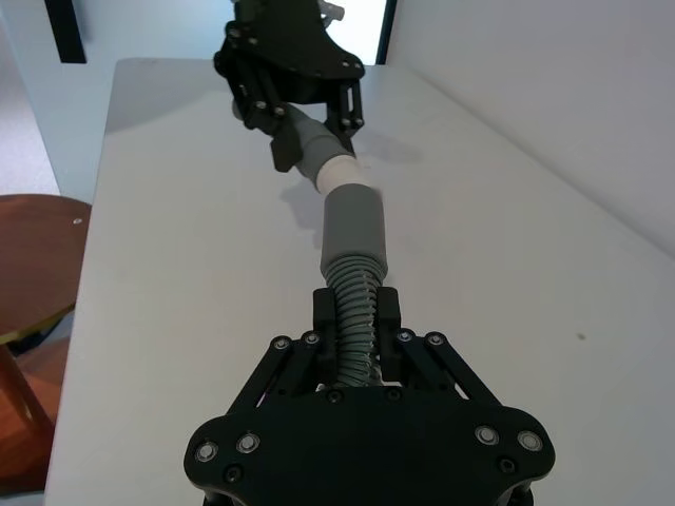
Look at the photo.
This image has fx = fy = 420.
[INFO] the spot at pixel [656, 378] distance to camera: 32cm.
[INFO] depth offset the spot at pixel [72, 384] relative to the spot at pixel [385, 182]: -25cm.
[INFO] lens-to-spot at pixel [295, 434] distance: 11cm.
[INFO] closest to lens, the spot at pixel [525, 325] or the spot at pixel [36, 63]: The spot at pixel [525, 325].
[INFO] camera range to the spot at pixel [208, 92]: 69cm.
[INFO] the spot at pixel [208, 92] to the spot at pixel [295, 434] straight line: 70cm.
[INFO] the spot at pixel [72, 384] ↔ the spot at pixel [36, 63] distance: 115cm.
